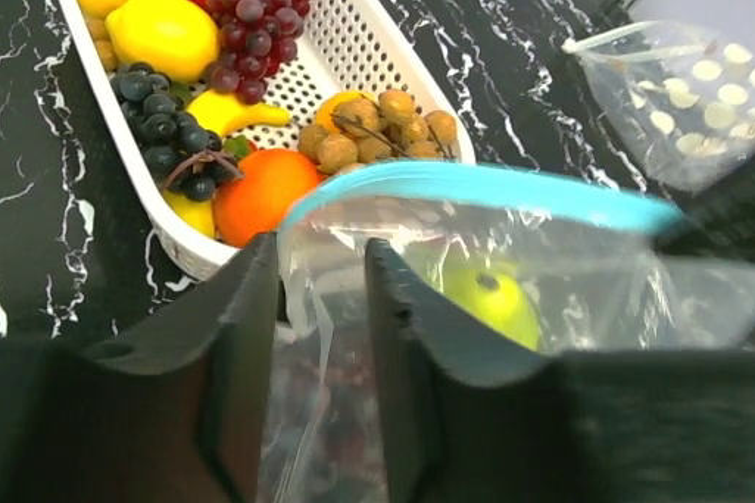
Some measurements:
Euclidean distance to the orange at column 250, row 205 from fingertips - 20 cm
